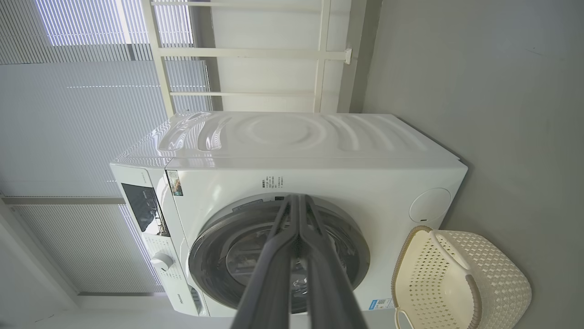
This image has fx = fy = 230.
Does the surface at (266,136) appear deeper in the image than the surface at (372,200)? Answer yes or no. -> yes
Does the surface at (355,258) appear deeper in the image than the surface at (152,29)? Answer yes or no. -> no
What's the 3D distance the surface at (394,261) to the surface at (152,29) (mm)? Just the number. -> 1302
